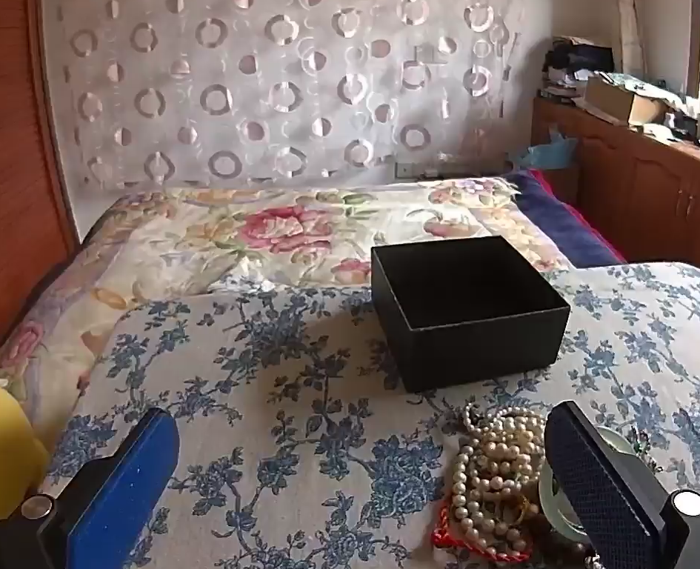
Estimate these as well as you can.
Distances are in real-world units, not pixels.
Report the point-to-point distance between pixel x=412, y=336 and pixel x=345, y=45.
1.97 m

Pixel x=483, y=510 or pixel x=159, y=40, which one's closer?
Pixel x=483, y=510

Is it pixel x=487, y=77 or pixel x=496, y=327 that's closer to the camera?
Pixel x=496, y=327

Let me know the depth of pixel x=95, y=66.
1.73 m

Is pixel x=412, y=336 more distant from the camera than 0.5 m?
No

